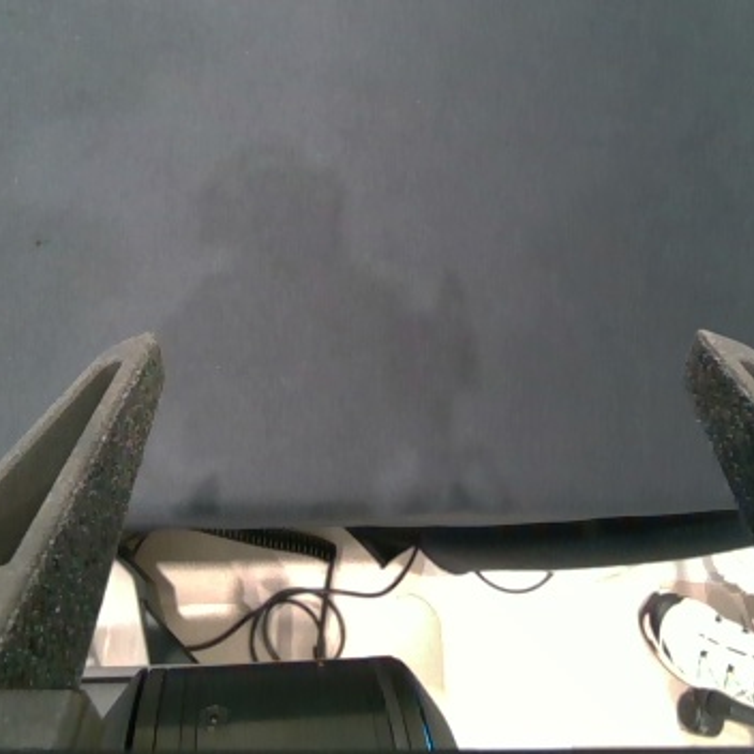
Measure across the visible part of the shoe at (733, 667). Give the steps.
True span ~ 10.4 cm
Endpoints: (722, 690), (753, 631)
Span in pixels = sqrt((753 - 722)**2 + (690 - 631)**2) = 67 px
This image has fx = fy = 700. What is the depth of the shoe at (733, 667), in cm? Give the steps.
Depth = focal length * true span / span in pixels = 700 * 10.4 / 67 = 108.7 cm
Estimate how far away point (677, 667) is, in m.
1.08
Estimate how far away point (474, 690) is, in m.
1.06
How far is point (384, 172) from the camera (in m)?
0.31
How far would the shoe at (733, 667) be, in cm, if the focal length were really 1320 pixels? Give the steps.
Depth = focal length * true span / span in pixels = 1320 * 10.4 / 67 = 204.9 cm
